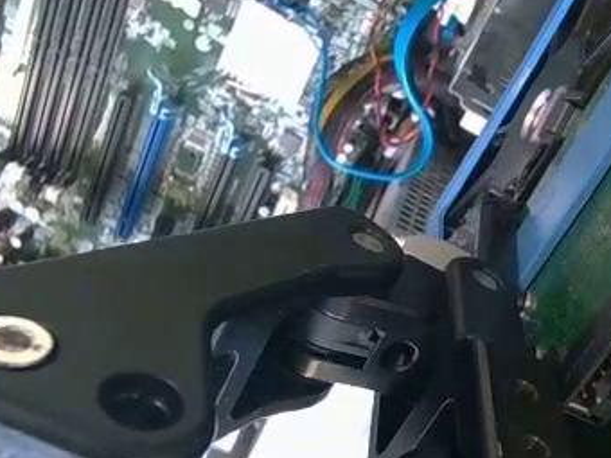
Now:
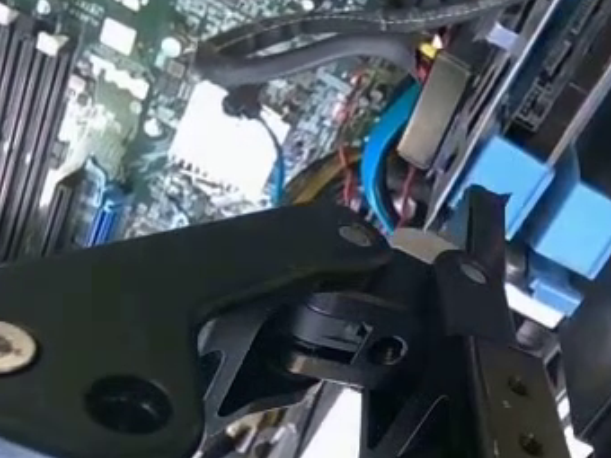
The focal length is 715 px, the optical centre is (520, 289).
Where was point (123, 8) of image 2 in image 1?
out of view
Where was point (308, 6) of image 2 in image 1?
out of view
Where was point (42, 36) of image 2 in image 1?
out of view
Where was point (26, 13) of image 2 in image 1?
out of view
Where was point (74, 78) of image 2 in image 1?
out of view
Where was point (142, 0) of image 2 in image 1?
out of view
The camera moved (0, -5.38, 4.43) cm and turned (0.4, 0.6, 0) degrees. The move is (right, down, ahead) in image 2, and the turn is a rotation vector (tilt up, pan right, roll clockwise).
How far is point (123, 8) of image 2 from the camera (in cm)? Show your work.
Match in image 1: out of view, so can't triangulate
Depth by eye ≈ 31.3 cm
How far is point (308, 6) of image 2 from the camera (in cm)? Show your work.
Match in image 1: out of view, so can't triangulate
Depth by eye ≈ 30.7 cm
